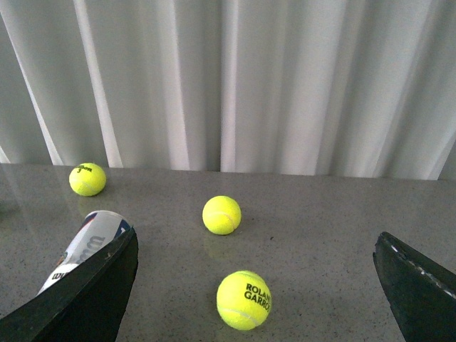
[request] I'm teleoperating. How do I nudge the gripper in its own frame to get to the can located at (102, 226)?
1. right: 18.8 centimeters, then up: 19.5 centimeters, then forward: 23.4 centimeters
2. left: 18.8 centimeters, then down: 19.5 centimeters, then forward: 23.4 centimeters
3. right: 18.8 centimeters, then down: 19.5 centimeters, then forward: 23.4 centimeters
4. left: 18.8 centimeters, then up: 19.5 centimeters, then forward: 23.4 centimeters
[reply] 2
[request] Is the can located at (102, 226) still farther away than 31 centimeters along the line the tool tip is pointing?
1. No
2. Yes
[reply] 1
